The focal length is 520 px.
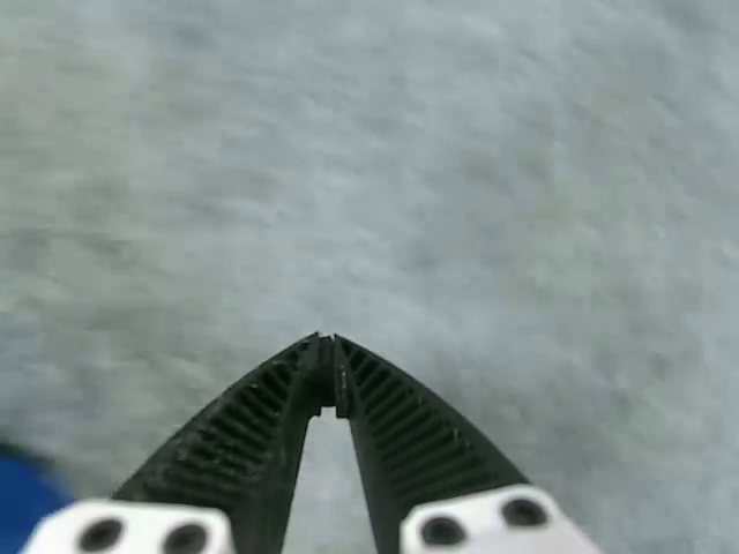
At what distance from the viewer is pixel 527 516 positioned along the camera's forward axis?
0.260 ft

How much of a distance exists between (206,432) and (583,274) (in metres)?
0.135

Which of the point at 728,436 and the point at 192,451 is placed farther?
the point at 728,436

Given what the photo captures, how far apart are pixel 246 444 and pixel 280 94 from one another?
0.107m

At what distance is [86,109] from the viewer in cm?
15.6

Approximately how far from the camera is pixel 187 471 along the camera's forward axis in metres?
0.087

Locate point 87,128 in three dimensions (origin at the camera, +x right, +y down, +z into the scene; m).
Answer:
(-0.082, -0.042, 0.157)

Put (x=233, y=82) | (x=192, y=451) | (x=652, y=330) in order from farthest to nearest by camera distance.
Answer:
(x=652, y=330) → (x=233, y=82) → (x=192, y=451)

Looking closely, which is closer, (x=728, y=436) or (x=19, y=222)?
(x=19, y=222)

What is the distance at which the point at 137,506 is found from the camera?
78 millimetres

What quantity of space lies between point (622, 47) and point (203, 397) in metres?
0.174

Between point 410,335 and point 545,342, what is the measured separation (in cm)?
4.8

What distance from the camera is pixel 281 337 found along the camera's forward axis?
17.3 centimetres

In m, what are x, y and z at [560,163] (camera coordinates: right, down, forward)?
(0.064, -0.034, 0.169)

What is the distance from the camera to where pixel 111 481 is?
177 millimetres

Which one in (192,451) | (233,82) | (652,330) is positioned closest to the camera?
(192,451)

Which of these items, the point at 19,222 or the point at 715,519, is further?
the point at 715,519

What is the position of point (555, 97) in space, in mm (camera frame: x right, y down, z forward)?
(61, -54, 165)

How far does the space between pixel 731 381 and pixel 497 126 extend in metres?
0.127

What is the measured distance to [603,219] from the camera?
174mm

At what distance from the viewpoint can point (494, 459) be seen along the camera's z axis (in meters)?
0.090

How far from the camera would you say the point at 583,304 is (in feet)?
0.592

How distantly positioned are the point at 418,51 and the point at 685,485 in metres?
0.183
